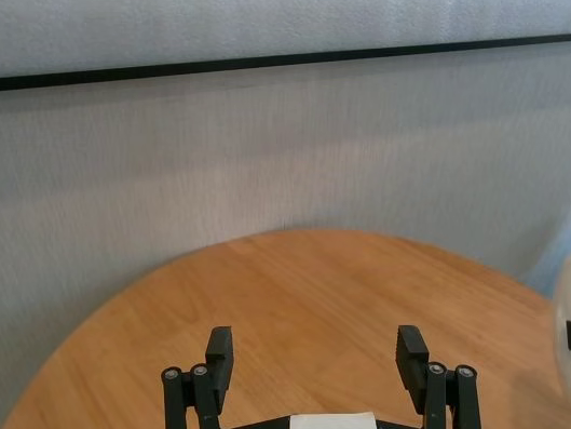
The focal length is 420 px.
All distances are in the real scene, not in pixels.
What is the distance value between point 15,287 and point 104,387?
0.620ft

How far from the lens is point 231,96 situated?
19.54 inches

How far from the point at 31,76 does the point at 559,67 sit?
810mm

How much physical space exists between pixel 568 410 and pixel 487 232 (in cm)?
57.1

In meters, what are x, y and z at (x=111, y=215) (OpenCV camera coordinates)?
(-0.205, 0.001, 0.500)

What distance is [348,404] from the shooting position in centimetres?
38.1

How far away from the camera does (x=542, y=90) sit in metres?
0.75

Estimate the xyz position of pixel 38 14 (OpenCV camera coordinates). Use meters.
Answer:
(-0.210, -0.170, 0.359)

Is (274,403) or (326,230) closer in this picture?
(274,403)

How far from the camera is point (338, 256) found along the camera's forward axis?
1.863 feet

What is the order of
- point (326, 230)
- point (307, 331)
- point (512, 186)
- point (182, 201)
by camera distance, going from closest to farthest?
point (307, 331), point (182, 201), point (326, 230), point (512, 186)

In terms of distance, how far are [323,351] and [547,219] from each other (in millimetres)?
831

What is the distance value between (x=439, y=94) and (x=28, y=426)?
64.8 centimetres

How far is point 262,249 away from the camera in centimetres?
58.0

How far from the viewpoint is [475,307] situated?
489 millimetres

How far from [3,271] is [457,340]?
50.4 centimetres

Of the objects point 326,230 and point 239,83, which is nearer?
point 239,83

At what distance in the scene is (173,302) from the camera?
490 millimetres

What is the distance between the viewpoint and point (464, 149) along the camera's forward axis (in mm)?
735

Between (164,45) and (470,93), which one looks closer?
(164,45)

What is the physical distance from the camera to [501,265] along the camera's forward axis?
39.37 inches

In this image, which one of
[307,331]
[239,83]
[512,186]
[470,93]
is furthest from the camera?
[512,186]

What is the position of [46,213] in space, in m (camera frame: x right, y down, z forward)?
(-0.262, -0.001, 0.464)
